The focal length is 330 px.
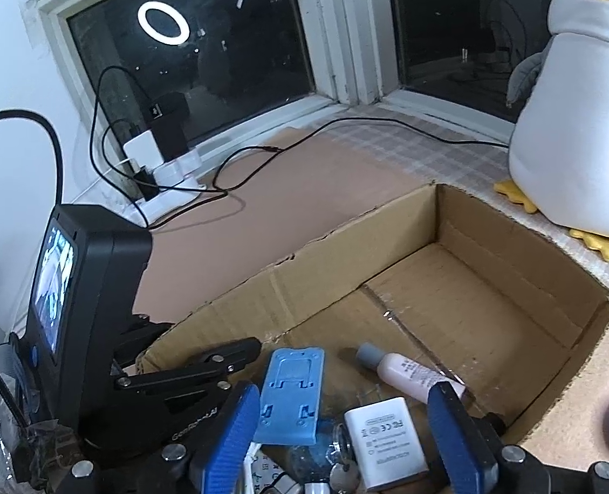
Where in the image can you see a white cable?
[247,493]

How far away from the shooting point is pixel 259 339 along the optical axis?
236 millimetres

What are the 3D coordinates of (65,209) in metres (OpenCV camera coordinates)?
(-0.113, -0.023, 0.127)

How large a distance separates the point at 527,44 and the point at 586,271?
13.72 inches

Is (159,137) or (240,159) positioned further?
(240,159)

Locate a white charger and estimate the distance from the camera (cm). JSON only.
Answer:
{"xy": [387, 444], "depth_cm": 14.6}

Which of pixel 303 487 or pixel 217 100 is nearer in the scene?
pixel 303 487

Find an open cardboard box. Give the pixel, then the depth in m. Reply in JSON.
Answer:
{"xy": [503, 229], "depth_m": 0.206}

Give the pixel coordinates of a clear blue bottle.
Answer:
(314, 452)

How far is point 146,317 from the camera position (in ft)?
0.710

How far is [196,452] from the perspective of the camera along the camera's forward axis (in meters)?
0.070

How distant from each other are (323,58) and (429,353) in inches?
20.98

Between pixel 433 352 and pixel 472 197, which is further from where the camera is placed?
pixel 472 197

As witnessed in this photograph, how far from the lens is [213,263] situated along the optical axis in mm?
333

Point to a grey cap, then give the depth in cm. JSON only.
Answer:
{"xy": [370, 355], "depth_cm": 19.9}

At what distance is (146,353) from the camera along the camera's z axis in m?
0.188

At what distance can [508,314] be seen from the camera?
20.6cm

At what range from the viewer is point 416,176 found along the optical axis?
367 mm

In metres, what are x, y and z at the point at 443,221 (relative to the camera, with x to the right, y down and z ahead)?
(0.116, -0.024, 0.263)

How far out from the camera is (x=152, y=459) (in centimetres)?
6.5

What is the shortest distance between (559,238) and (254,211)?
1.077 ft

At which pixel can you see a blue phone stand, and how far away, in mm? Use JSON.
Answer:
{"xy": [290, 396], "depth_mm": 184}

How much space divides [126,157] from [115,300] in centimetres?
37.9
